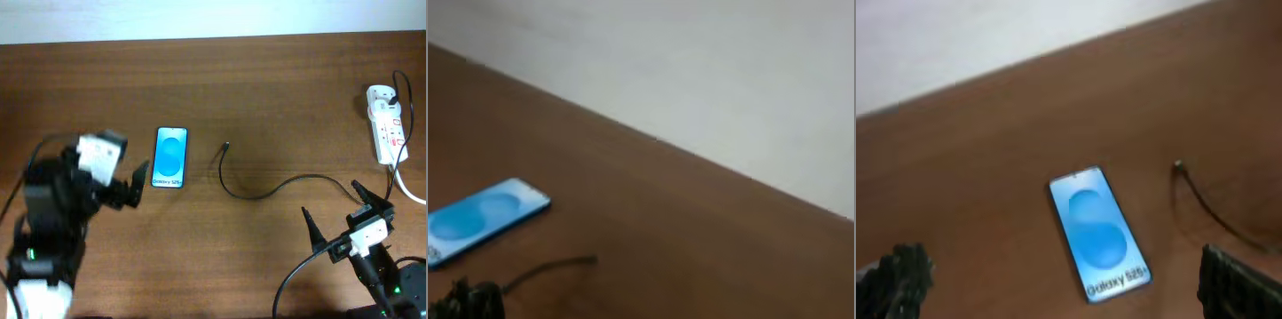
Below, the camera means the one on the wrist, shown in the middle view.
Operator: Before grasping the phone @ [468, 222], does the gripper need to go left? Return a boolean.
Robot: True
